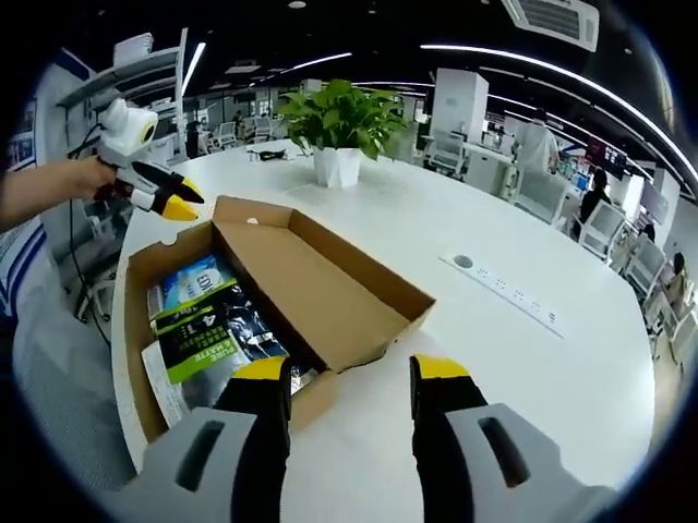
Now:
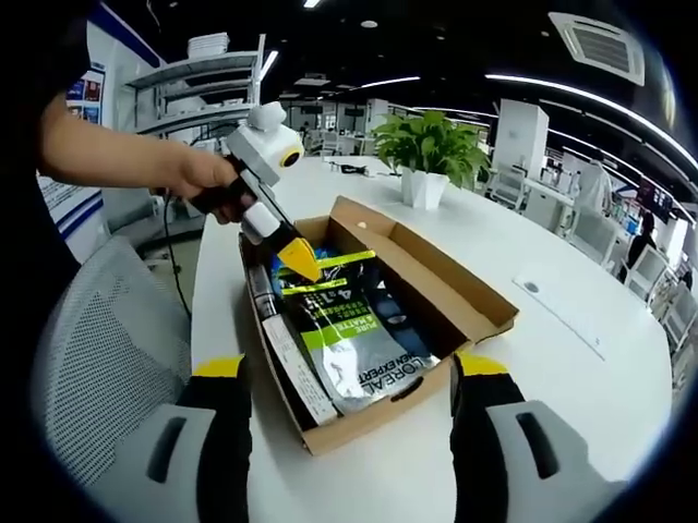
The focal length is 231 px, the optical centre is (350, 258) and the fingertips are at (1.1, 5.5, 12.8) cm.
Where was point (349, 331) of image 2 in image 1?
[205, 361]
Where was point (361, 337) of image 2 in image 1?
[216, 365]
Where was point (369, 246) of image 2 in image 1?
[241, 255]
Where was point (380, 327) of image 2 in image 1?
[237, 351]
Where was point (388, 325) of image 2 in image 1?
[248, 347]
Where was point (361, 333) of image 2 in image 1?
[217, 361]
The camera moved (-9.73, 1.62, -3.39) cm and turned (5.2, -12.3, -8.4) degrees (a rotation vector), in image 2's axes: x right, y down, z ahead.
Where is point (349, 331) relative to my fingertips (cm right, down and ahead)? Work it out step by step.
Match in image 1: (205, 361)
Lens distortion: too large to triangulate
Estimated depth: about 20.8 cm
Right of the camera: about -0.1 cm
Down from the camera: about 6.9 cm
Offset = (right, down, depth) - fingertips = (-0.1, 6.9, 20.8) - (1.1, 5.5, 12.8) = (-1.2, 1.4, 8.0) cm
Is that point where the fingertips would close? no
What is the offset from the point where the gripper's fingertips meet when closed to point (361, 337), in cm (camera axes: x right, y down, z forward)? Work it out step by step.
Match in image 1: (216, 365)
Lens distortion: too large to triangulate
Estimated depth: about 20.5 cm
Right of the camera: about 1.0 cm
Down from the camera: about 7.3 cm
Offset = (right, down, depth) - fingertips = (1.0, 7.3, 20.5) - (1.1, 5.5, 12.8) = (-0.1, 1.8, 7.7) cm
Is that point where the fingertips would close? no
